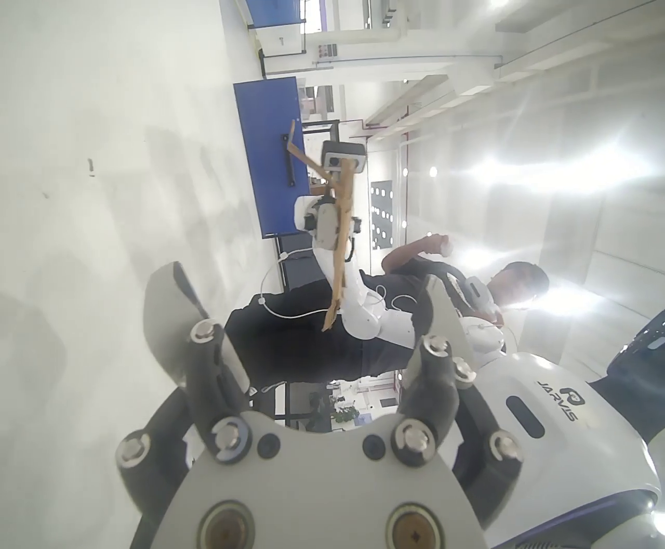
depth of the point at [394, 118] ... 6.81 m
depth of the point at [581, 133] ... 3.58 m
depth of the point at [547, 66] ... 3.86 m
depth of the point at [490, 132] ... 4.92 m
